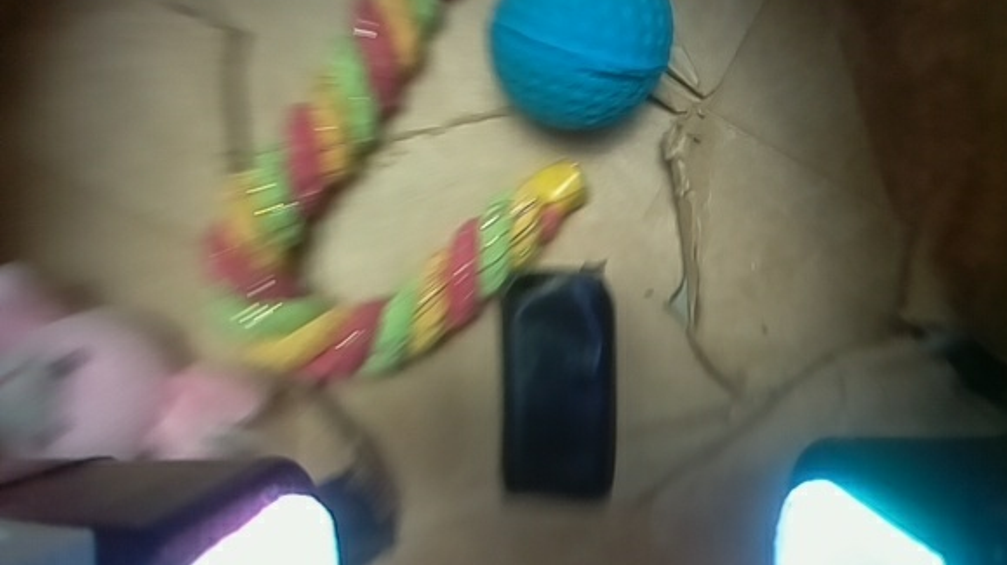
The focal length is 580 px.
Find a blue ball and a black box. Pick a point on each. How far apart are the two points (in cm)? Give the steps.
Blue ball: at (581, 33), depth ≈ 11.3 cm
Black box: at (560, 385), depth ≈ 11.4 cm
Difference across the image ≈ 7.0 cm
Depth difference = 11.4 − 11.3 = 0.1 cm
Distance = √(difference across the image² + depth difference²) = √(7.0² + 0.1²) = 7.0 cm
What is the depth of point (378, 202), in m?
0.14
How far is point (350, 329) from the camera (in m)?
0.14
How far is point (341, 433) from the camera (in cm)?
14.7
